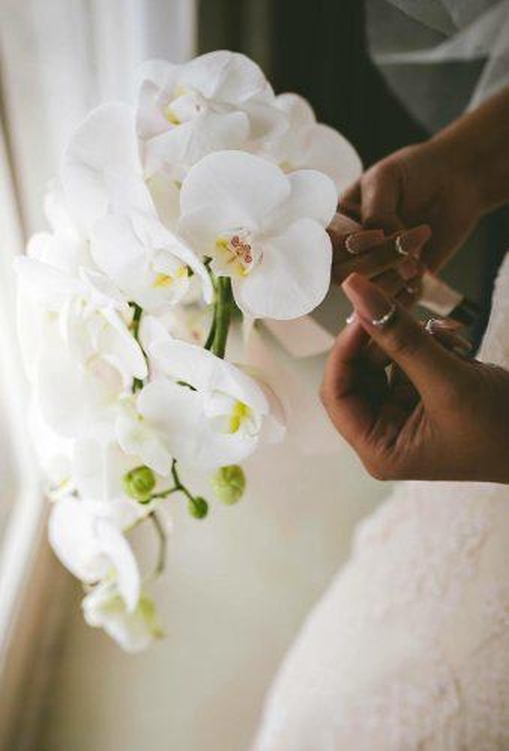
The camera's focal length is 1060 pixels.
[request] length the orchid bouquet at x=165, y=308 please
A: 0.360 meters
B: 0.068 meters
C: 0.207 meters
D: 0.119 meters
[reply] A
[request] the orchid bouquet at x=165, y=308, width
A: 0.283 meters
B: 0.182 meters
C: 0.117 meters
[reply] B
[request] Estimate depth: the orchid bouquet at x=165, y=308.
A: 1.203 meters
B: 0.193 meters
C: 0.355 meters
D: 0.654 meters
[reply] D
